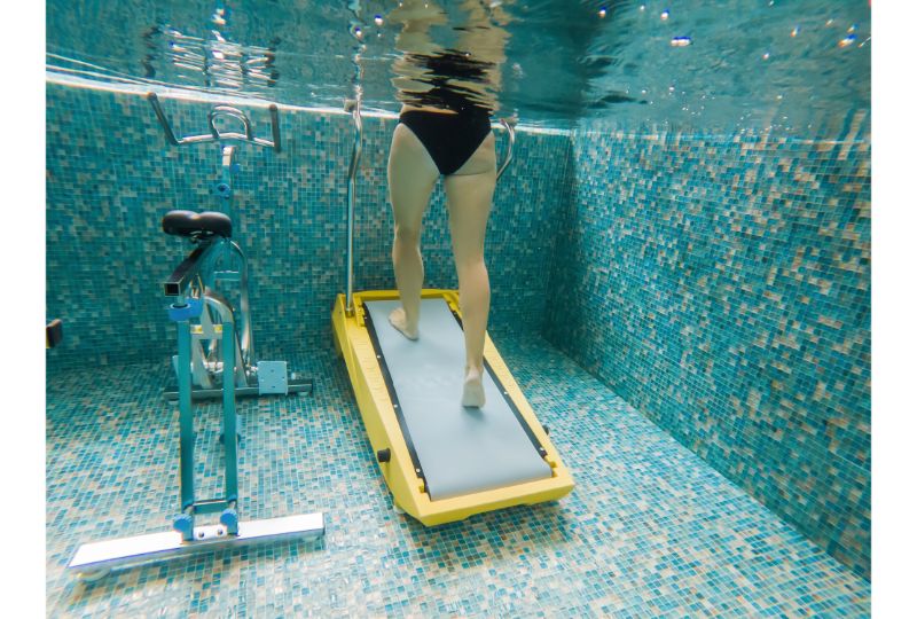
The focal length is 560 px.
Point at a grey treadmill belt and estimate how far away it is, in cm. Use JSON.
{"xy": [441, 409], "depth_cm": 219.9}
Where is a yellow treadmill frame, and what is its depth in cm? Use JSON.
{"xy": [396, 440], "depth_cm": 198.3}
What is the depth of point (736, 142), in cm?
211.5
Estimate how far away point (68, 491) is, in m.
1.900
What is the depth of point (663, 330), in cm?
250.1
